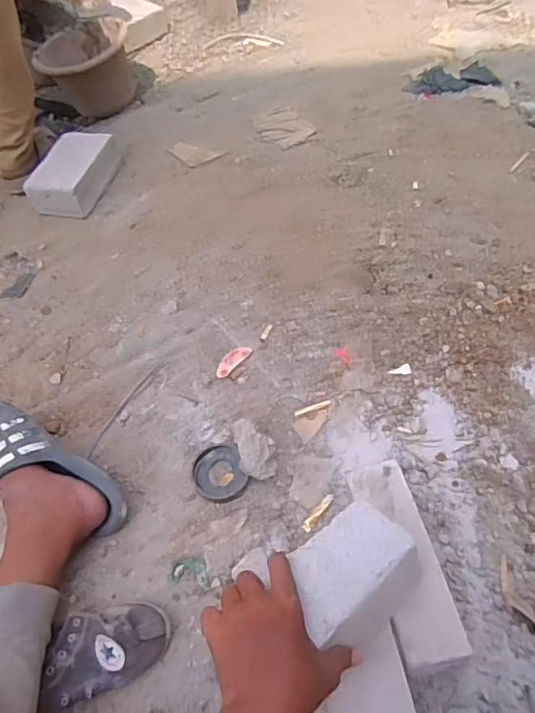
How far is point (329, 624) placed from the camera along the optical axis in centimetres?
46.5

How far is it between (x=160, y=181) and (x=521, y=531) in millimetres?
992

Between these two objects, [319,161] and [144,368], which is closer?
[144,368]

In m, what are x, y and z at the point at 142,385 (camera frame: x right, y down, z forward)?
(-0.209, 0.048, 0.877)

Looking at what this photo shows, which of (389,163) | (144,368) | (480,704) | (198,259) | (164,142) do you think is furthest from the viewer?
(164,142)

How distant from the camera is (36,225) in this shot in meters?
1.157

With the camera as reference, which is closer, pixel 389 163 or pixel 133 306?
pixel 133 306

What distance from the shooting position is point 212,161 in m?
1.232

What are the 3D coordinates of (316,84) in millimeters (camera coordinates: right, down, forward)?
(134, -743, 1440)

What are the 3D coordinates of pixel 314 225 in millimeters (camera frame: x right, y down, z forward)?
(95, -265, 1068)

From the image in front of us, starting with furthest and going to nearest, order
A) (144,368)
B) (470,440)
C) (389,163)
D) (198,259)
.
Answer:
(389,163)
(198,259)
(144,368)
(470,440)

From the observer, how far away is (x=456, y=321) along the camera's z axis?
0.877 metres

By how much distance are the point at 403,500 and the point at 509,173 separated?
818mm

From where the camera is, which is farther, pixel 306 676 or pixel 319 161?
pixel 319 161

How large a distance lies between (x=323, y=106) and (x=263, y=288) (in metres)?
0.659

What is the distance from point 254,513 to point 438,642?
0.278 metres

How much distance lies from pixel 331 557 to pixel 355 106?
118.8cm

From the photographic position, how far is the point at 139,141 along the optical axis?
131.9 centimetres

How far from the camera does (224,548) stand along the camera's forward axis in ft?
2.305

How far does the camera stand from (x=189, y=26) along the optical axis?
1.703m

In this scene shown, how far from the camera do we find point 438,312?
2.925ft

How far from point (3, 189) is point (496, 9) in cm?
163.9

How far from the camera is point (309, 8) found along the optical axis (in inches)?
70.69
